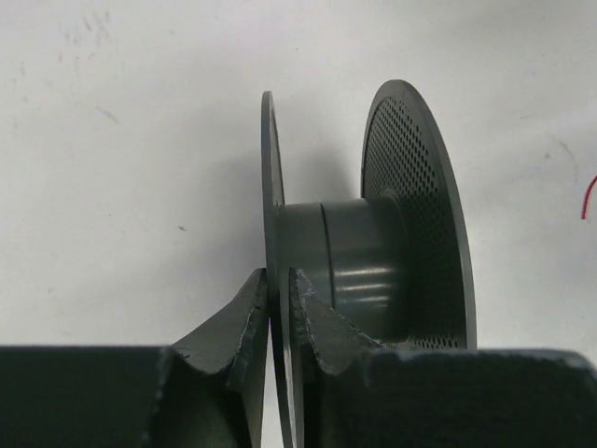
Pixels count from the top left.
Query: point 562,192 or point 165,394 nearer to camera
(A) point 562,192 (B) point 165,394
Result: B
Query: Looking at this photo, what's the depth of point 560,308?
(A) 32 centimetres (B) 133 centimetres (C) 65 centimetres (D) 270 centimetres
Result: A
Query: Give me the depth of point 34,133.
(A) 35 centimetres (B) 52 centimetres
Result: A
Query: Please identify which of point 230,348 and point 361,46 is nearest the camera.
(A) point 361,46 (B) point 230,348
Result: B
Query: what depth is point 45,261 at
(A) 19 centimetres (B) 60 centimetres (C) 10 centimetres (D) 33 centimetres
Result: D
